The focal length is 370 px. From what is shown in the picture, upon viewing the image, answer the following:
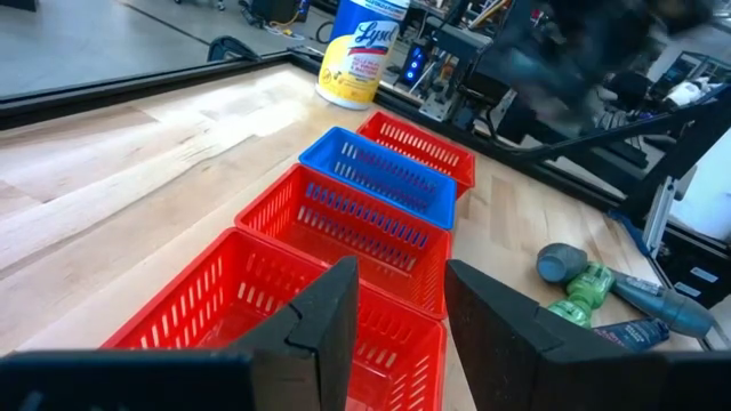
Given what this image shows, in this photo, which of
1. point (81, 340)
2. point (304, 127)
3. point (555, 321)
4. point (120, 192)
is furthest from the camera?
point (304, 127)

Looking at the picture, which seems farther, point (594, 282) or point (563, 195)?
point (563, 195)

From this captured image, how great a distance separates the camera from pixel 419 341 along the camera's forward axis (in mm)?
265

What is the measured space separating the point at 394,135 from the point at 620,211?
1.587 ft

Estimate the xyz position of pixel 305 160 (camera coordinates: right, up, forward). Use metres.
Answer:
(-0.061, 0.047, 0.357)

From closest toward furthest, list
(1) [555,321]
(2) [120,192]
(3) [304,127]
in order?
(1) [555,321], (2) [120,192], (3) [304,127]

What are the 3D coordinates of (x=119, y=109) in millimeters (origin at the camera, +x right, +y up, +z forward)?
(-302, 122, 443)

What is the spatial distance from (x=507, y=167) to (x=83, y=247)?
664 millimetres

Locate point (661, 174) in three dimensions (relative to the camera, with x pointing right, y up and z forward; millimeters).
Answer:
(539, 65, 673)

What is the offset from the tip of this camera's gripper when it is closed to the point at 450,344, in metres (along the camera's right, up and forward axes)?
(0.060, -0.097, 0.208)

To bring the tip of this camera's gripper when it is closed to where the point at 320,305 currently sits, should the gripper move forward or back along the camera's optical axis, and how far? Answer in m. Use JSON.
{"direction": "back", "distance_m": 0.035}

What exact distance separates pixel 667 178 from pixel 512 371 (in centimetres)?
80.0

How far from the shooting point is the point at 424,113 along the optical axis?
0.766 m

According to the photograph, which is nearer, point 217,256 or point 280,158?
point 217,256

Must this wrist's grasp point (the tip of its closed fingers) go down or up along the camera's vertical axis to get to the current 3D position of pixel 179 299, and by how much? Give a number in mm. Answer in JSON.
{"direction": "down", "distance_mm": 34}

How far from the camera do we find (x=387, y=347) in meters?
0.275

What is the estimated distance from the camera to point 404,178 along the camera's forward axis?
45.0cm

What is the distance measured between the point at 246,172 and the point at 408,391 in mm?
282

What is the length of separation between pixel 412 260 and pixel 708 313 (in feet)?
1.216

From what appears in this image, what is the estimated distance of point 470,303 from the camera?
86 mm

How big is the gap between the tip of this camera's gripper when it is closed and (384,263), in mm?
276

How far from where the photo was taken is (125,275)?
283 millimetres

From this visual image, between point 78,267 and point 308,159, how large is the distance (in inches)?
8.22

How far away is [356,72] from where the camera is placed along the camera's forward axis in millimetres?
678

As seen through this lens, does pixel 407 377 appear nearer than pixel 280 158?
Yes

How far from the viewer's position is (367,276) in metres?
0.362

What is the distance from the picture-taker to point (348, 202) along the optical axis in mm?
361
